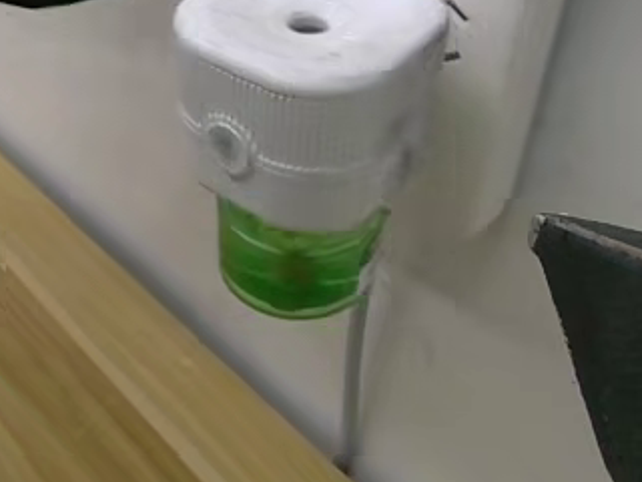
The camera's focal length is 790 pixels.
what is distance of the heater seen at (309, 55) to the camera -> about 7.0 inches
does the spot at (101, 378) exceed 30 inches in distance from the camera
Write 1 for yes and 0 for no. -> 0
Tell me the distance between the heater seen at (309, 55) and the spot at (460, 35). -> about 1.7 inches
The spot at (366, 390) or the spot at (628, 189), farther from camera? -> the spot at (366, 390)
How far into the scene is the spot at (23, 352), counting from the camera? -> about 16.3 inches
Less than 4 inches from the camera: is that where the spot at (287, 209) is? Write 1 for yes and 0 for no. -> 0
what's the real distance the spot at (241, 165) to the spot at (23, 352) -> about 10.9 inches
